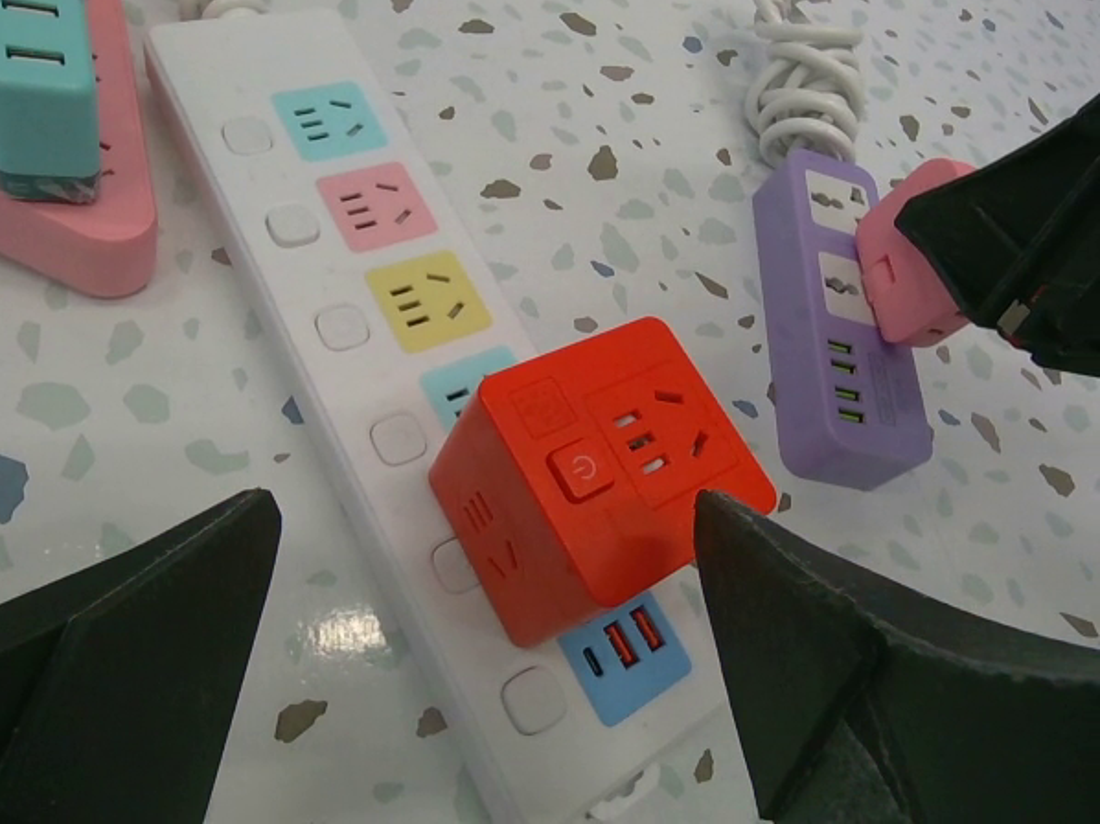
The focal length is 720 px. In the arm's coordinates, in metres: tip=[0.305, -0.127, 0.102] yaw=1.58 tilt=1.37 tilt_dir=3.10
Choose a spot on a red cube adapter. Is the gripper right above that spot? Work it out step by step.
Red cube adapter: at (571, 469)
Going straight down, the gripper lands at: (433, 582)
Gap right in the image ≈ 0.019 m
Gap up in the image ≈ 0.011 m
Image right, in the arm's axes = (cos(yaw), sin(yaw)) = (cos(1.58), sin(1.58)) = (-0.009, 1.000)
Image up, in the arm's axes = (-sin(yaw), cos(yaw)) = (-1.000, -0.009)
Move = gap right * image right + gap up * image up = 0.019 * (-0.009, 1.000) + 0.011 * (-1.000, -0.009) = (-0.011, 0.019) m
Target = tip + move = (0.305, -0.127) + (-0.011, 0.019) = (0.294, -0.108) m
Distance to move = sqrt((-0.011)^2 + 0.019^2) = 0.022 m
Lined up (within 0.02 m)? 0.022 >= 0.02, so no
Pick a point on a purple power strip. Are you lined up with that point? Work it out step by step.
Purple power strip: at (852, 427)
Going straight down, the gripper lands at: (433, 582)
Gap right in the image ≈ 0.157 m
Gap up in the image ≈ 0.070 m
Image right, in the arm's axes = (cos(yaw), sin(yaw)) = (cos(1.58), sin(1.58)) = (-0.009, 1.000)
Image up, in the arm's axes = (-sin(yaw), cos(yaw)) = (-1.000, -0.009)
Move = gap right * image right + gap up * image up = 0.157 * (-0.009, 1.000) + 0.070 * (-1.000, -0.009) = (-0.071, 0.156) m
Target = tip + move = (0.305, -0.127) + (-0.071, 0.156) = (0.234, 0.029) m
Distance to move = sqrt((-0.071)^2 + 0.156^2) = 0.171 m
Lined up (within 0.02 m)? 0.171 >= 0.02, so no
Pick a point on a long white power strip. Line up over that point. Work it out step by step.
Long white power strip: at (374, 291)
Going straight down, the gripper lands at: (433, 582)
Gap right in the image ≈ -0.026 m
Gap up in the image ≈ 0.093 m
Image right, in the arm's axes = (cos(yaw), sin(yaw)) = (cos(1.58), sin(1.58)) = (-0.009, 1.000)
Image up, in the arm's axes = (-sin(yaw), cos(yaw)) = (-1.000, -0.009)
Move = gap right * image right + gap up * image up = -0.026 * (-0.009, 1.000) + 0.093 * (-1.000, -0.009) = (-0.093, -0.027) m
Target = tip + move = (0.305, -0.127) + (-0.093, -0.027) = (0.212, -0.154) m
Distance to move = sqrt((-0.093)^2 + (-0.027)^2) = 0.097 m
Lined up already (within 0.02 m)? 0.097 >= 0.02, so no
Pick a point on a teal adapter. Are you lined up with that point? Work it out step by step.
Teal adapter: at (35, 61)
Going straight down, the gripper lands at: (433, 582)
Gap right in the image ≈ -0.120 m
Gap up in the image ≈ 0.113 m
Image right, in the arm's axes = (cos(yaw), sin(yaw)) = (cos(1.58), sin(1.58)) = (-0.009, 1.000)
Image up, in the arm's axes = (-sin(yaw), cos(yaw)) = (-1.000, -0.009)
Move = gap right * image right + gap up * image up = -0.120 * (-0.009, 1.000) + 0.113 * (-1.000, -0.009) = (-0.112, -0.121) m
Target = tip + move = (0.305, -0.127) + (-0.112, -0.121) = (0.193, -0.248) m
Distance to move = sqrt((-0.112)^2 + (-0.121)^2) = 0.165 m
Lined up (within 0.02 m)? 0.165 >= 0.02, so no
